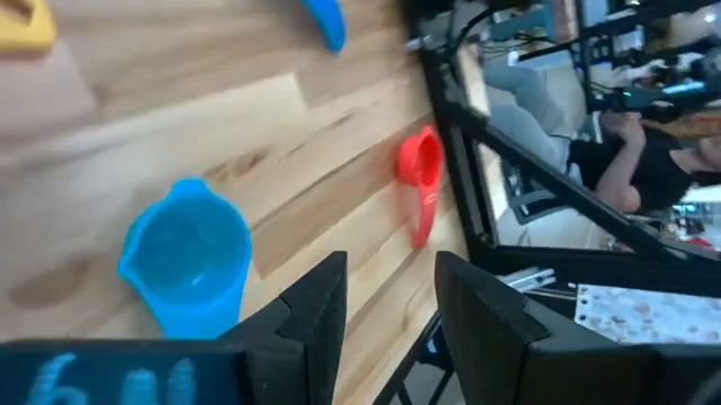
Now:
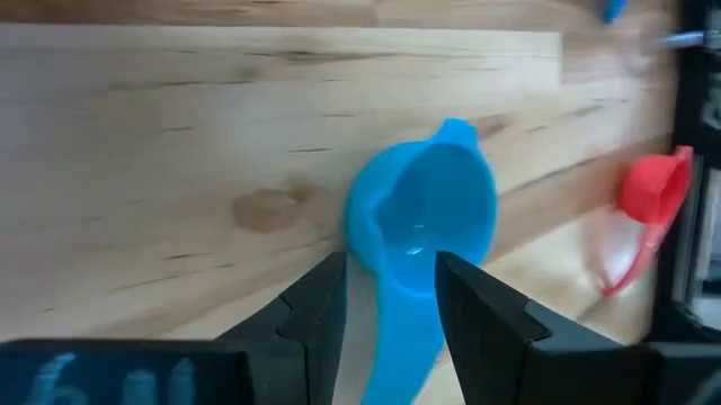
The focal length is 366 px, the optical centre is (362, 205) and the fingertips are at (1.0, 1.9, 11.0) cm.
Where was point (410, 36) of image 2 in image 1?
[140, 121]
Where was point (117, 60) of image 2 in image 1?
out of view
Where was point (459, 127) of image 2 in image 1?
[185, 186]
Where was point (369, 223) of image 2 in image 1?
[129, 275]
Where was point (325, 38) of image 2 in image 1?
[58, 147]
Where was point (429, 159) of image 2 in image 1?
[174, 212]
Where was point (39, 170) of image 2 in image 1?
out of view
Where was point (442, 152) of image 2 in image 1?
[182, 205]
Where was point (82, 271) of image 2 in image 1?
out of view
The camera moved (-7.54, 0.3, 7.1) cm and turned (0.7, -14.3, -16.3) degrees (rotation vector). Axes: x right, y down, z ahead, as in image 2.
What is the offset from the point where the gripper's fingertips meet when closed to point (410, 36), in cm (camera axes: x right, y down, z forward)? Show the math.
Match in image 1: (140, 121)
Lens distortion: small
With the camera's turn undone = (140, 121) rotated by (-0.7, 14.3, 16.3) degrees = (277, 93)
Parallax in x = 277 - 410 = -133 px
Pixels from centre = 277 - 362 = -85 px
Depth = (focal length · move right - pixels from centre · move ahead) / parallax = (366 · (-7.54) - (-85) · 7.1) / (-133) = (-2759.64 - (-603.5)) / (-133) = -2156.14 / (-133) = 16.2 cm
Right of the camera = (x - centre x) · depth / focal length = (410 - 362) · 16.2 / 366 = 2.1 cm
Down from the camera = (y - centre y) · depth / focal length = (36 - 205) · 16.2 / 366 = -7.5 cm
Offset = (right, down, depth) - fingertips = (2.1, -7.5, 16.2) - (1.0, 1.9, 11.0) = (1.1, -9.4, 5.2) cm
Between the fingers? no
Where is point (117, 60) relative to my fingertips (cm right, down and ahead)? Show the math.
Match in image 1: out of view, so can't triangulate
Depth ≈ 10.6 cm
Right of the camera = (x - centre x) · depth / focal length = (117 - 362) · 10.6 / 366 = -7.1 cm
Down from the camera = (y - centre y) · depth / focal length = (60 - 205) · 10.6 / 366 = -4.2 cm
Offset = (right, down, depth) - fingertips = (-7.1, -4.2, 10.6) - (1.0, 1.9, 11.0) = (-8.1, -6.1, -0.4) cm
Between the fingers? no
